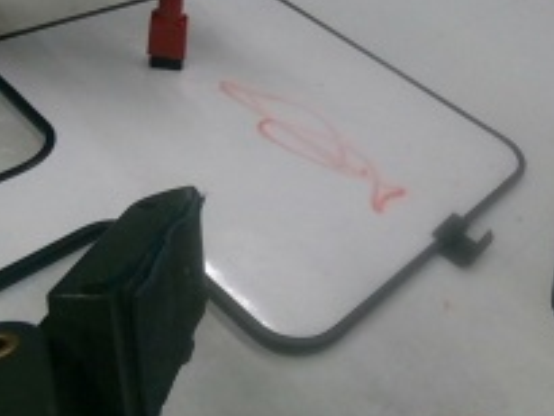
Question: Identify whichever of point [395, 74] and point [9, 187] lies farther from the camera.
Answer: That's point [395, 74].

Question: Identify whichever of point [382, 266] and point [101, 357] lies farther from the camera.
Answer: That's point [382, 266].

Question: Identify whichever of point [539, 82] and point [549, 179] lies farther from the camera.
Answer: That's point [539, 82].

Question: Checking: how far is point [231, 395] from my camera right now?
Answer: Roughly 17.1 centimetres from the viewpoint.

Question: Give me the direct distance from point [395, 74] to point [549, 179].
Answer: Estimated: 9.3 centimetres.

